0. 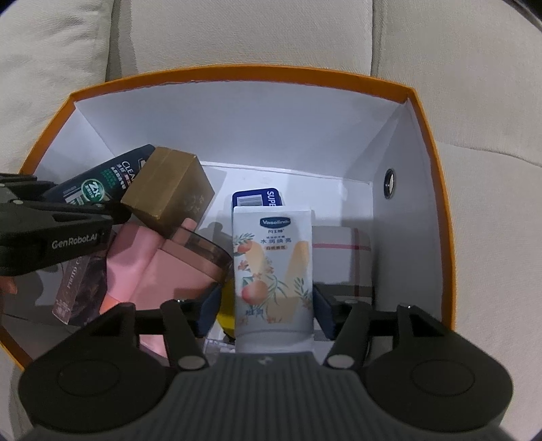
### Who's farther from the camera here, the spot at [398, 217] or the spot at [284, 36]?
The spot at [284, 36].

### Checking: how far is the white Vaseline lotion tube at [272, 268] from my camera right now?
12.7 centimeters.

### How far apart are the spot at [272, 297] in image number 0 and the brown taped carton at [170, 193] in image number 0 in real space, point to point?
10.1 centimeters.

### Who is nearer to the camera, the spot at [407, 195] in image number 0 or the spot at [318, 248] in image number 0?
The spot at [407, 195] in image number 0.

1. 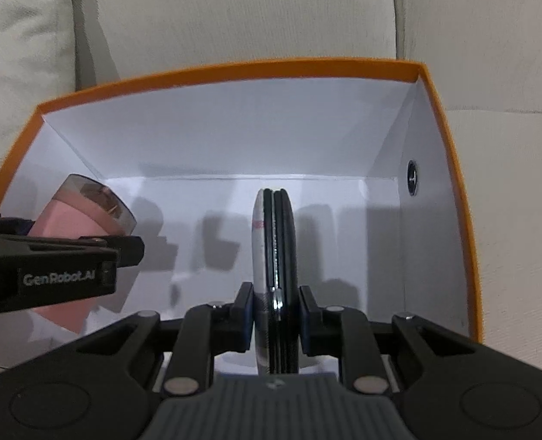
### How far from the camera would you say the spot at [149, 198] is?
27.8 centimeters.

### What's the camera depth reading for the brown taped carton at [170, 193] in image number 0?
16.4 centimeters.

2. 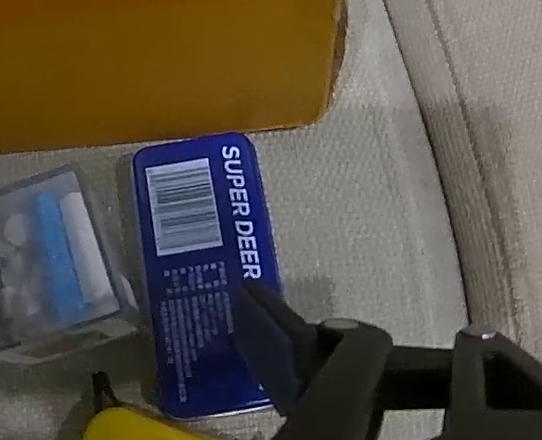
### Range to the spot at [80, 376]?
20.2 centimeters.

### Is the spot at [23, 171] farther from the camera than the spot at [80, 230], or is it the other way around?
The spot at [23, 171].

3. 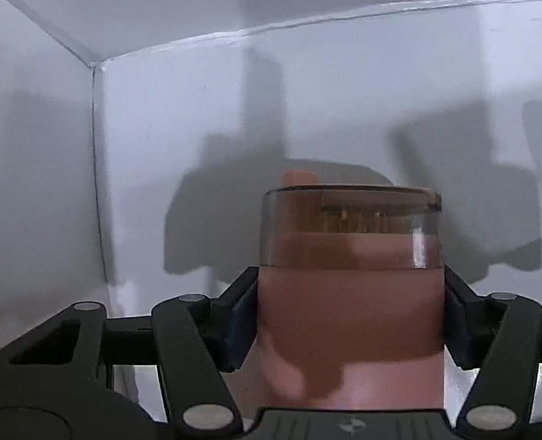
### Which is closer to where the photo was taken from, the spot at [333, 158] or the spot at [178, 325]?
The spot at [178, 325].

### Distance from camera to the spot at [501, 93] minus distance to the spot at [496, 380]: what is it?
9.4 centimeters.

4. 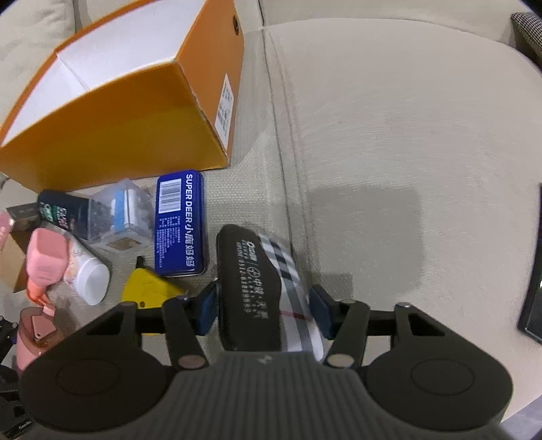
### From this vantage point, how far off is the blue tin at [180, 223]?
18.8 centimeters.

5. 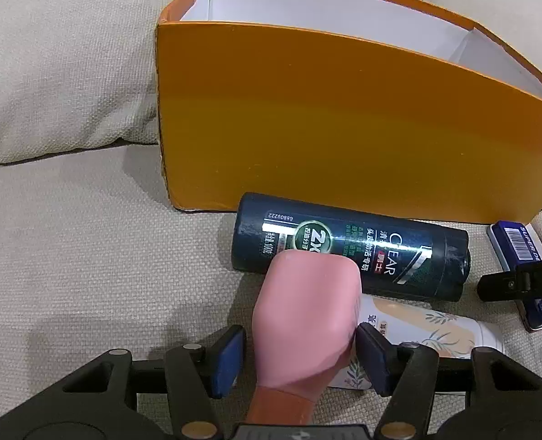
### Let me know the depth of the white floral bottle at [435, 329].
14.8 centimeters.

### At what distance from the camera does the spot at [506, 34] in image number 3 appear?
16.4 centimeters.

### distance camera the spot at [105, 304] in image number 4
18.9 centimeters.

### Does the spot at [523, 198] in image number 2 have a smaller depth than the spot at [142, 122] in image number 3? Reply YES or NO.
NO.

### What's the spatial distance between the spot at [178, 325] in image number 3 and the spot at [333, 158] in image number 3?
9.5 centimeters.

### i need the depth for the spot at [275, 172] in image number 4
21.0 centimeters.

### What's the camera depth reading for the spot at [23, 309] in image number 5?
15.3 centimeters.

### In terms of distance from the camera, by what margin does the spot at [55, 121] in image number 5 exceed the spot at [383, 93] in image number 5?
7.3 centimeters.

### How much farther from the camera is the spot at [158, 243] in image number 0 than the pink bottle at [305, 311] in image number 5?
3.7 centimeters.

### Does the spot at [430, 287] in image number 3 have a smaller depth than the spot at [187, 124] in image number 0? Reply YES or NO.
YES.

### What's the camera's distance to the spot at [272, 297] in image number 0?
12.2 centimeters.

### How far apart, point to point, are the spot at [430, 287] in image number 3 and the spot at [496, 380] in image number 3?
4.6 centimeters.

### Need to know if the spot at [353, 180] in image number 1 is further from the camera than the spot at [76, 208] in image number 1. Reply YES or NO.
YES.

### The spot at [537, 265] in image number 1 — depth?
19.1 centimeters.

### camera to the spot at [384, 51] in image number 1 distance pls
27.6 centimeters.

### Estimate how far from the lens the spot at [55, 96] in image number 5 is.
20.8 centimeters.

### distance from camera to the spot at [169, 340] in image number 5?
15.5 centimeters.

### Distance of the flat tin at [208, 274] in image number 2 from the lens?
19.8 centimeters.

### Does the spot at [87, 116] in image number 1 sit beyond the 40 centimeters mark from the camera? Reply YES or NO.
NO.

